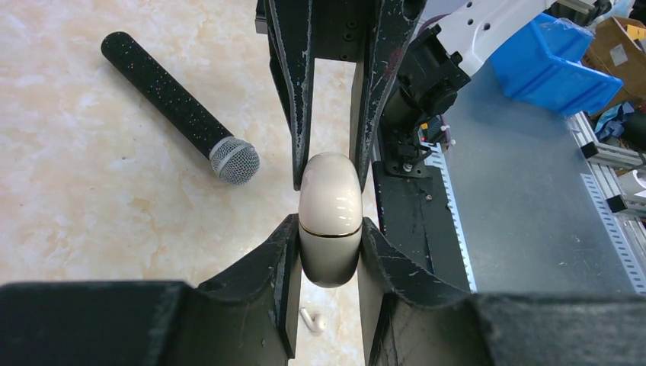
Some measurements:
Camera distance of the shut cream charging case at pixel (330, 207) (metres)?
0.110

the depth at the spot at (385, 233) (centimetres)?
42.6

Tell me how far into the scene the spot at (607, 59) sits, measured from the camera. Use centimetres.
246.0

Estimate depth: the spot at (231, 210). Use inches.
14.5

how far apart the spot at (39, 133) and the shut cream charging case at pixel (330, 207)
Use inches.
14.7

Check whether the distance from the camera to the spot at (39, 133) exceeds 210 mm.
Yes.

